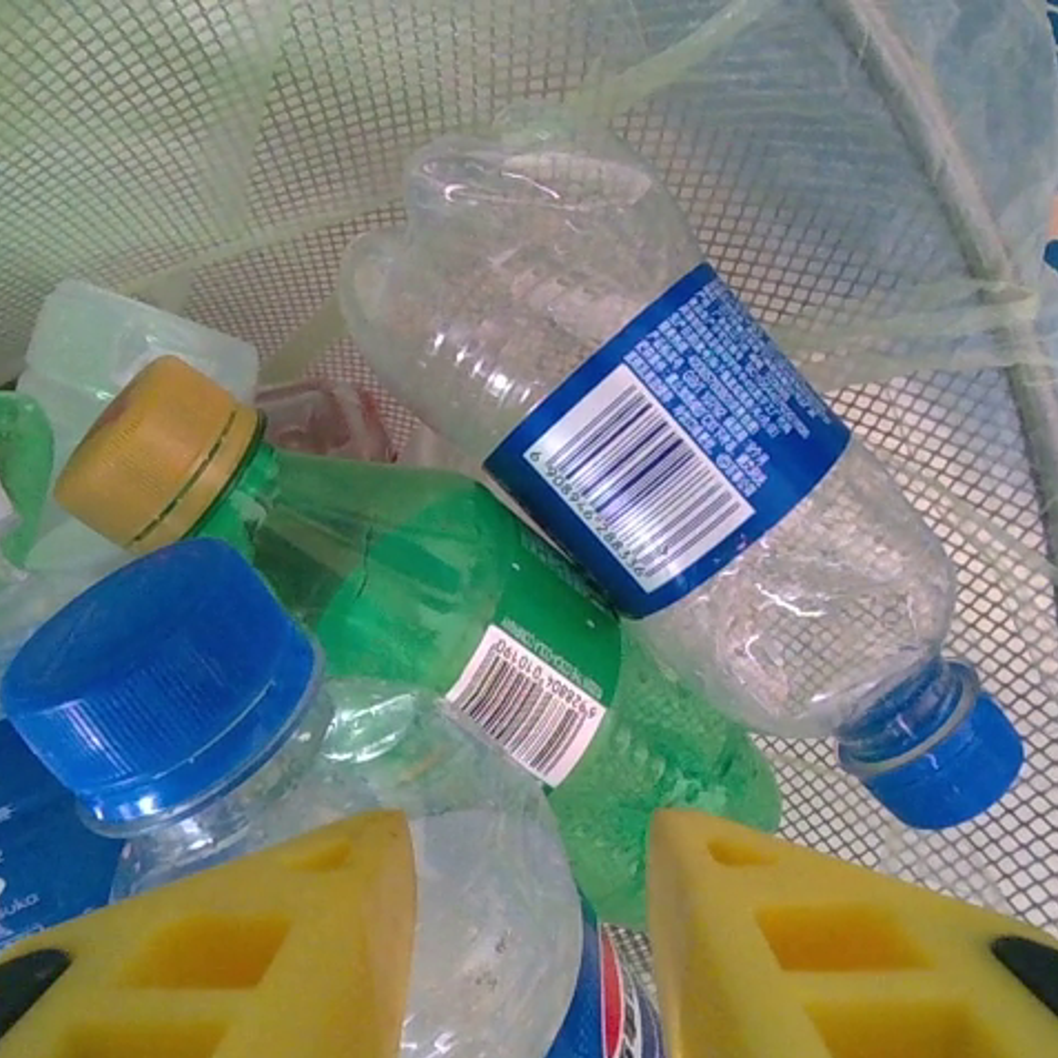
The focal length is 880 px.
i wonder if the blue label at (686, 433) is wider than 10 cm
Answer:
Nope.
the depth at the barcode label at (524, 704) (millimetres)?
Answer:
144 mm.
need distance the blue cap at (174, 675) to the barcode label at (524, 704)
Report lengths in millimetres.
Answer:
65 mm.
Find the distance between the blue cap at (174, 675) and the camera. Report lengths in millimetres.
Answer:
93 mm.
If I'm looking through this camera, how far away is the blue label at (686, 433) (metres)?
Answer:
0.141 m.
